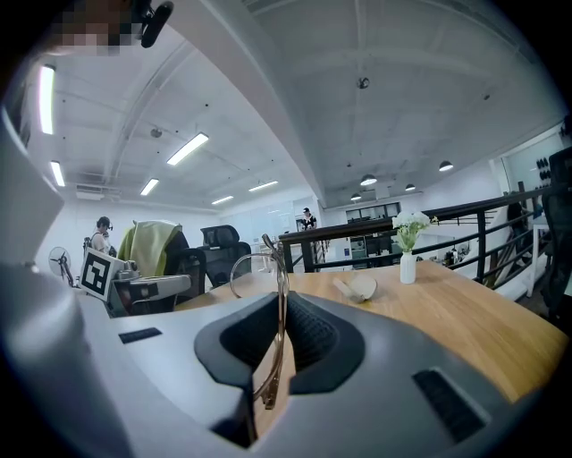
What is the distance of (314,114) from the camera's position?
97.21 inches

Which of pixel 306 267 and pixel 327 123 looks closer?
pixel 306 267

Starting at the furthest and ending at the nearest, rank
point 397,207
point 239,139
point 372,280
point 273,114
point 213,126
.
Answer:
1. point 397,207
2. point 239,139
3. point 213,126
4. point 273,114
5. point 372,280

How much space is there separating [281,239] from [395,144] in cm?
524.6

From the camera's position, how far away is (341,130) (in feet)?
9.708

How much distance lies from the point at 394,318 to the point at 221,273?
123.8 centimetres

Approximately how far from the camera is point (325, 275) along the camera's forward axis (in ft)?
2.370

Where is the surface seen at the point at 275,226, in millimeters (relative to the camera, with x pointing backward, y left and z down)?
(-5624, 397, 4)

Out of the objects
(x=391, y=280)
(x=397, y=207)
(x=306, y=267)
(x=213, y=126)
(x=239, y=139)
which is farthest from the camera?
(x=397, y=207)

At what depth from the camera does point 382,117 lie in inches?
93.21

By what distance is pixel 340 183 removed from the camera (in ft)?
20.212

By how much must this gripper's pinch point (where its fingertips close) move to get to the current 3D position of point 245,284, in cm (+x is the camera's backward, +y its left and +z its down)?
(-68.0, 24.3, 30.7)

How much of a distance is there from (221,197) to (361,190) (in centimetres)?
688.4

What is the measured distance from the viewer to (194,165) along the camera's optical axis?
3837 mm

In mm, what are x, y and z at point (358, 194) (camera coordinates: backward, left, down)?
(-5823, -3500, -1525)

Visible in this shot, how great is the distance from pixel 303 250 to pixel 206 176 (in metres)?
5.405

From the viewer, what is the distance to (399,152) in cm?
369.9

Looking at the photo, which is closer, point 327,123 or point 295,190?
point 327,123

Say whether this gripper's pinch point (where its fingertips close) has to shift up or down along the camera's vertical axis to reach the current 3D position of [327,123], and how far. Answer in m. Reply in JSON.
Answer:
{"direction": "up", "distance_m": 2.602}

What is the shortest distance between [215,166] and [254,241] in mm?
3346

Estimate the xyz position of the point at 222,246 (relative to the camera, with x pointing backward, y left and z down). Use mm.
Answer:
(-1022, 510, 160)

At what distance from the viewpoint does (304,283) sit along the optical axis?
26.57 inches

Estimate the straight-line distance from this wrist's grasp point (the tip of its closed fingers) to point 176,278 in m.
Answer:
0.193

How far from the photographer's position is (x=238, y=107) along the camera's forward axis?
89.12 inches

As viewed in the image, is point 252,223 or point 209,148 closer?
point 209,148

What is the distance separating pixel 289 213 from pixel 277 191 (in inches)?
45.46

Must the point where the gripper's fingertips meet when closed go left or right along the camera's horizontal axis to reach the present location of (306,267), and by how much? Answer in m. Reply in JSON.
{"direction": "right", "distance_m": 0.153}
